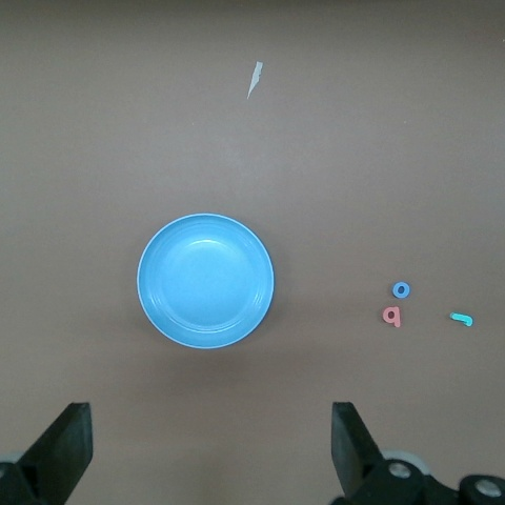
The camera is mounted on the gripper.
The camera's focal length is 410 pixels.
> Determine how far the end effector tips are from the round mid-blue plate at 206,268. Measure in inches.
17.7 in
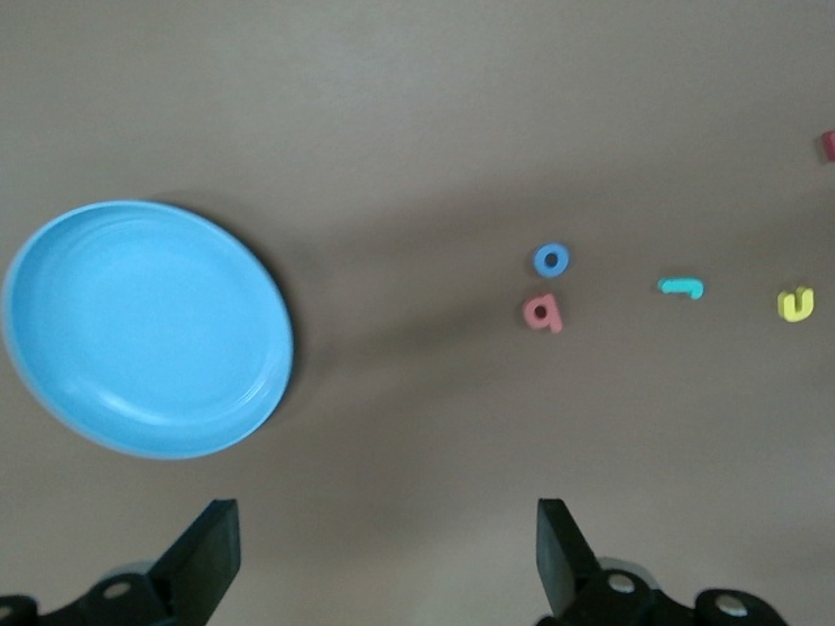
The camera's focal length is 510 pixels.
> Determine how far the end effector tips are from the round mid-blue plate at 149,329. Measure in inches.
11.5 in
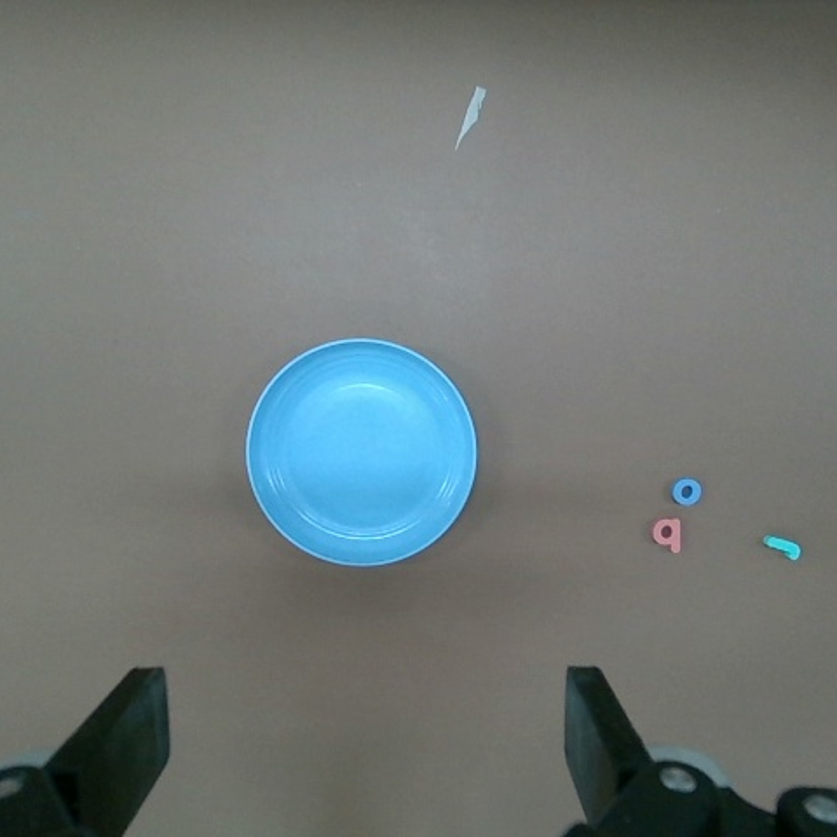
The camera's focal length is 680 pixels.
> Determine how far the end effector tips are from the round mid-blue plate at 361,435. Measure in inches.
17.3 in
